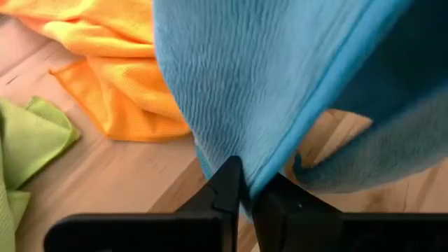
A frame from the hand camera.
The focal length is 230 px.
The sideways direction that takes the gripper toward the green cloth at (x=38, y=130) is left.
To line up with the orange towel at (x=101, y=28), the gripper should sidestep left.
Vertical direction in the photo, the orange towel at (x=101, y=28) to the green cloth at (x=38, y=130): down.
